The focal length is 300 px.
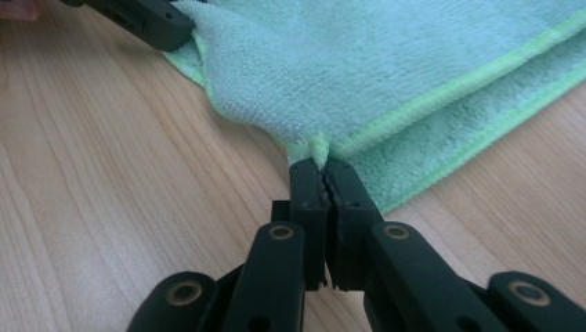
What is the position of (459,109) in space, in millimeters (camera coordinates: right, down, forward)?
(65, -22, 116)

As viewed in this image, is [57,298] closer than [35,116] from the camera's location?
Yes

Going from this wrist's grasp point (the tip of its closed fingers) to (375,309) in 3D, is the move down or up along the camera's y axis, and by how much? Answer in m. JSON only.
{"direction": "down", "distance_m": 0.026}

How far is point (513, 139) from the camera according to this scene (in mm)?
124

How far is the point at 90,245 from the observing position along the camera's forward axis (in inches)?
4.86

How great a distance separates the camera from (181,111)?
0.471 feet

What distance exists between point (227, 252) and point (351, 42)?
0.104 m

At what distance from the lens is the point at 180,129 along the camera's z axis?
0.460 ft

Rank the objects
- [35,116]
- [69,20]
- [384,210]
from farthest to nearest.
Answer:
1. [69,20]
2. [35,116]
3. [384,210]

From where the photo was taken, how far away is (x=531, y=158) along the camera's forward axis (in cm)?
12.4

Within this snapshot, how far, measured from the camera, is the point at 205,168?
5.21 inches

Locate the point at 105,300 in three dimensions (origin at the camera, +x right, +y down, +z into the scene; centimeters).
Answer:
(-7.2, 5.2, 11.5)

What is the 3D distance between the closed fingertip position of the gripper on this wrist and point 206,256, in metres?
0.052

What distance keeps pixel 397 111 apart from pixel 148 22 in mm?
117

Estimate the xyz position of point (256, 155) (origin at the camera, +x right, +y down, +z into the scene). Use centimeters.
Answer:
(-1.6, -0.4, 13.3)

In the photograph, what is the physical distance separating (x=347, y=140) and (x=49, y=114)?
149 mm

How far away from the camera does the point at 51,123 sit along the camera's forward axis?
14.6 centimetres

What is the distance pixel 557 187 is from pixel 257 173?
0.399 feet

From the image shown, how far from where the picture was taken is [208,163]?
13.3cm

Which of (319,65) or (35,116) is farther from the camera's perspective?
(35,116)

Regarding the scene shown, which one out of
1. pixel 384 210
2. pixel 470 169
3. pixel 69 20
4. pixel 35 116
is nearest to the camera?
pixel 384 210

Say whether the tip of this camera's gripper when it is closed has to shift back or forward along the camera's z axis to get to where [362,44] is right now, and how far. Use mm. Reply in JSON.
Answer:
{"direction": "forward", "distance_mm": 19}

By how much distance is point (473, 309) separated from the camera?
0.158 feet

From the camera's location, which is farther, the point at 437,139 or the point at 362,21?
the point at 362,21

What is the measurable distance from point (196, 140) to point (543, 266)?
0.483ft

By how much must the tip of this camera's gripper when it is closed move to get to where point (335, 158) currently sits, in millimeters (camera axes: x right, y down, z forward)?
(5, -9, -11)

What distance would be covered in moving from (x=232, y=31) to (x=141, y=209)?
0.085m
